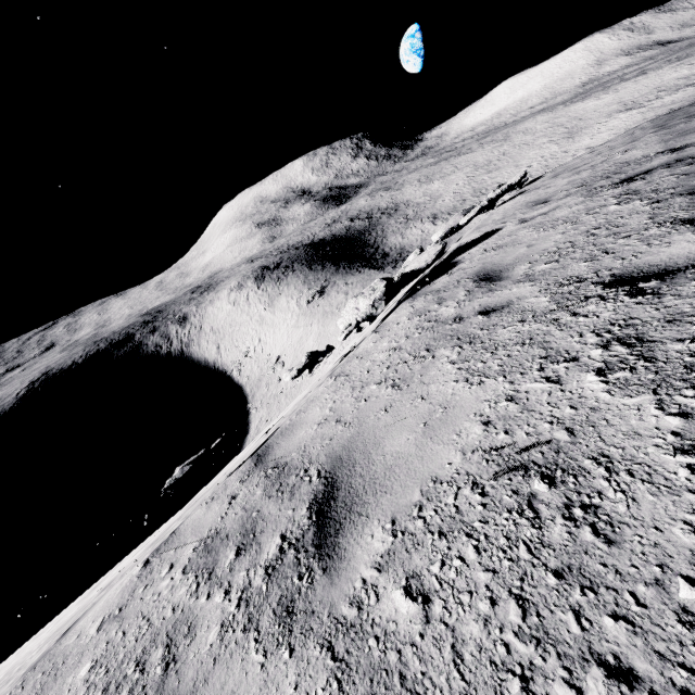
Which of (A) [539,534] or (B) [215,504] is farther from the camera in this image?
(B) [215,504]

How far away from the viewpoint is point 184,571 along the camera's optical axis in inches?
105

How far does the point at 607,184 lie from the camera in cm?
611

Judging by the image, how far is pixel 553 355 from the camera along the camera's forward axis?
261 cm

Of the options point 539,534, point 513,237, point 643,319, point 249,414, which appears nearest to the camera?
point 539,534

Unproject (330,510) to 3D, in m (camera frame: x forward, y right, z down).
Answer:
(2.41, -0.12, 1.13)

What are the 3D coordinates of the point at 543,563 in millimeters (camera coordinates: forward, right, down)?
(1421, 801, 881)

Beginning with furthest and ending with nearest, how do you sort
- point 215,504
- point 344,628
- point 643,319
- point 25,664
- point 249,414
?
point 249,414, point 25,664, point 215,504, point 643,319, point 344,628

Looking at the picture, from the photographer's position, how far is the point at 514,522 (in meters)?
1.63

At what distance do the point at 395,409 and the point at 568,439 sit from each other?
1483mm

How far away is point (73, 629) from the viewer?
8.88ft

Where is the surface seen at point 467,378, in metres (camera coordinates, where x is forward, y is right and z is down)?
(2.97, 1.03, 0.26)

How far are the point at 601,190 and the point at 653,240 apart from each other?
11.2 ft

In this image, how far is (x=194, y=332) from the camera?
71.7 metres

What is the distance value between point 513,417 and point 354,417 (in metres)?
1.59

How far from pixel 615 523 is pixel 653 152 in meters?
7.88

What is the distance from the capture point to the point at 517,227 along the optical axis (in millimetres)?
6941

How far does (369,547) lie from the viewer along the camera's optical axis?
6.42 feet

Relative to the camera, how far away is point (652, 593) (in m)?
1.17

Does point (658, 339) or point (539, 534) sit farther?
point (658, 339)

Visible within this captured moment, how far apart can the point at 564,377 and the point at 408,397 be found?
1281mm

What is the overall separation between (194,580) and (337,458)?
4.37 ft

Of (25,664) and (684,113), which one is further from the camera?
(684,113)
